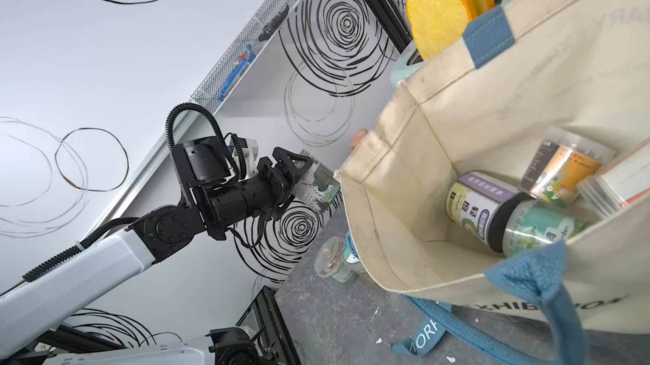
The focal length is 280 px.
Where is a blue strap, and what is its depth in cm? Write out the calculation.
Pixel: (486, 36)
Edges: (476, 18), (498, 53)
Size in pixels = √((498 − 476)² + (53 − 18)²) = 41 px
True size ≈ 3.8 cm
Depth = focal length × true size / size in pixels = 280 × 3.8 / 41 = 26.0 cm
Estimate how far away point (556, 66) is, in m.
0.28
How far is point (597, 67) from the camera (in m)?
0.27
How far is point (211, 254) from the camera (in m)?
0.72
